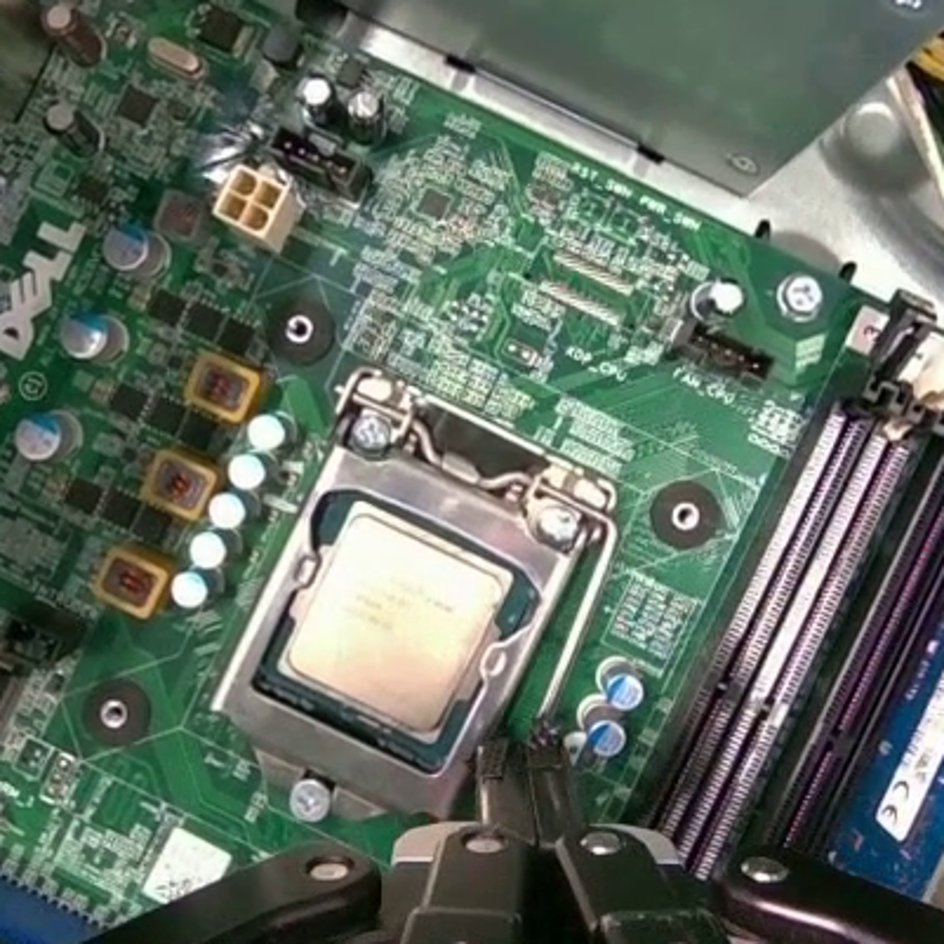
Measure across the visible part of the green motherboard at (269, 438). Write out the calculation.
True span ≈ 15.8 cm
Edge pixels: (56, 902), (432, 85)
Apparent span = √((432 − 56)² + (902 − 85)²) = 899 px
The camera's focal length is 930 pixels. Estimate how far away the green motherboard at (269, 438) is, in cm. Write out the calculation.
Distance from the camera = focal length × true span / apparent span = 930 × 15.8 / 899 = 16.3 cm
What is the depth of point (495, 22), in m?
0.151
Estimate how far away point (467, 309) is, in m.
0.164
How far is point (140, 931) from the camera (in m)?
0.088
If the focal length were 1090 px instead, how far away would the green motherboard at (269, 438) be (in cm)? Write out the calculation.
Distance from the camera = focal length × true span / apparent span = 1090 × 15.8 / 899 = 19.2 cm
